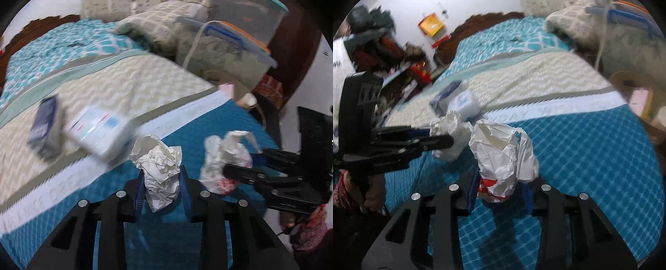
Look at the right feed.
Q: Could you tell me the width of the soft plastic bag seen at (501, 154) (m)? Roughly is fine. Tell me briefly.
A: About 0.04 meters across.
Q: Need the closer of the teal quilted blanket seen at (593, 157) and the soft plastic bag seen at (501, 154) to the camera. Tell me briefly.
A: The soft plastic bag.
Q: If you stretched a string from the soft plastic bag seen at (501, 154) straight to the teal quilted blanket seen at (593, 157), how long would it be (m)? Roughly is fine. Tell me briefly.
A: ~0.11 meters
